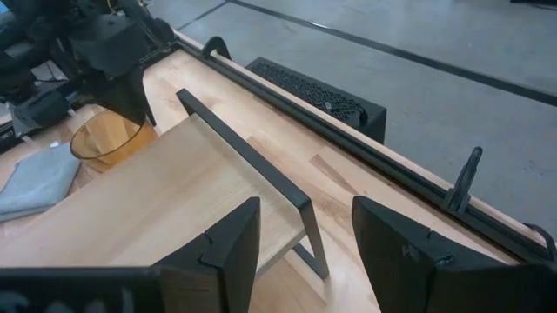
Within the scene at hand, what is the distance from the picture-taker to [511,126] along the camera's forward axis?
1404 mm

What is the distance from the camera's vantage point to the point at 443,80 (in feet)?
5.578

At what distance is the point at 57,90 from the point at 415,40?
2.239m

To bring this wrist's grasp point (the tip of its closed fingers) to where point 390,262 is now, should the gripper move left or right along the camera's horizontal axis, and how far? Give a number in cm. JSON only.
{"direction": "right", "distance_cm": 1.9}

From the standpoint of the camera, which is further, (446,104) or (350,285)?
(446,104)

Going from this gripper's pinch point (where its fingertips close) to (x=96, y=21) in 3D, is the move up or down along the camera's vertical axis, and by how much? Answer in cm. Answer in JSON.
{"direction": "up", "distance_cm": 15.3}

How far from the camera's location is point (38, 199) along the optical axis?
0.483m

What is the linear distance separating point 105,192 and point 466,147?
1552mm

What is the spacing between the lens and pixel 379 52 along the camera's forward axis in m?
2.001

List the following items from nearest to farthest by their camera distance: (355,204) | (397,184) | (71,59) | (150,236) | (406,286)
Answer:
(406,286)
(355,204)
(150,236)
(71,59)
(397,184)

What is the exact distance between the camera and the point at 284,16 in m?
2.642

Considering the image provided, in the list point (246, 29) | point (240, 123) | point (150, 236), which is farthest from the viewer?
point (246, 29)

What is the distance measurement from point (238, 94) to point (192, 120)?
277mm

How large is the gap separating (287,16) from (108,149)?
2.664m

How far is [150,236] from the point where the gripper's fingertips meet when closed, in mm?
181

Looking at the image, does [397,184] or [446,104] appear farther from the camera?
[446,104]

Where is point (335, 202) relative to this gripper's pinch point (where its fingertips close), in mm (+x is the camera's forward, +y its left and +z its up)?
(277, -65, -41)

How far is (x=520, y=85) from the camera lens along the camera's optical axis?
1553 mm

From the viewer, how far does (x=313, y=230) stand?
0.223 metres

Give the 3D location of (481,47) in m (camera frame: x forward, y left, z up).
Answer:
(1.811, -1.303, 0.719)

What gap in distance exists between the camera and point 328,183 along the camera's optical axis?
0.407m

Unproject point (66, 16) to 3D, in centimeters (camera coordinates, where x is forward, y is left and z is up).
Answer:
(26.4, 20.1, 13.3)

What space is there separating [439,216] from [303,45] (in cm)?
215.5

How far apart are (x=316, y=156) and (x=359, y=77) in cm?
160.0

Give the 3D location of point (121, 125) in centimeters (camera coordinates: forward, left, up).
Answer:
(36.2, 20.4, 4.2)

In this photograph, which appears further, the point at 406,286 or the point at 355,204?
the point at 355,204

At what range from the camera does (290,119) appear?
1.657 ft
